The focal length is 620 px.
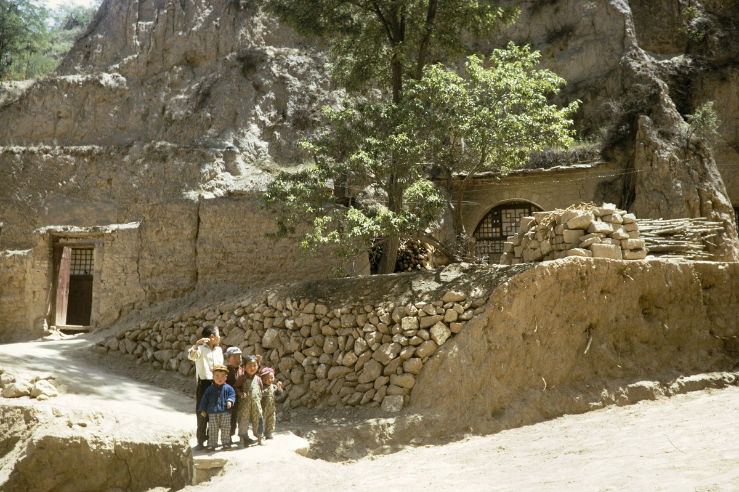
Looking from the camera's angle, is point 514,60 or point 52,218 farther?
point 514,60

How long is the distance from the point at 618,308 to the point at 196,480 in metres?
6.21

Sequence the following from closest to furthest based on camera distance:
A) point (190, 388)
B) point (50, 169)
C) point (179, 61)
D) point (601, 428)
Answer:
point (601, 428)
point (190, 388)
point (50, 169)
point (179, 61)

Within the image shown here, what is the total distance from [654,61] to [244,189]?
11102 mm

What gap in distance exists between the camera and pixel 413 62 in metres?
12.0

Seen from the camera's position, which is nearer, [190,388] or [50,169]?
[190,388]

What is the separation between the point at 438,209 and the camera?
10.6 metres

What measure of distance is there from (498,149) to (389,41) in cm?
368

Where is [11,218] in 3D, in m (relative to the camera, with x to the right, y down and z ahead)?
(-7.68, -0.58, 13.22)

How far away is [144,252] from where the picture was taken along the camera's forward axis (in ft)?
38.4

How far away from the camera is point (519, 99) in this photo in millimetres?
9734

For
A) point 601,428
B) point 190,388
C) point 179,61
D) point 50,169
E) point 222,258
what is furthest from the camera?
point 179,61

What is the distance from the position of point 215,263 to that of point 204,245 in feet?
1.34

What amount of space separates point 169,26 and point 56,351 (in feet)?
32.2

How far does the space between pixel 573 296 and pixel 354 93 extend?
7.32m

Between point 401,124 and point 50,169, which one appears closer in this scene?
point 401,124

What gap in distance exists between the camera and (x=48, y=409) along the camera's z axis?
644 cm

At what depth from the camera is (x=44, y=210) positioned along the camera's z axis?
1298 cm

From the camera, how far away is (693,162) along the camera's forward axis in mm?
13578

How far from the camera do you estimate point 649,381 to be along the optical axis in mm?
8789

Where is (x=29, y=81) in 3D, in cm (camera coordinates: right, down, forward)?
(-910, -440, 1648)

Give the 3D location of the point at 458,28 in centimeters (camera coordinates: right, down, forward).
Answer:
(181, -443, 1255)

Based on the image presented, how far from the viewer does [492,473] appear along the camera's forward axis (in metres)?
6.29
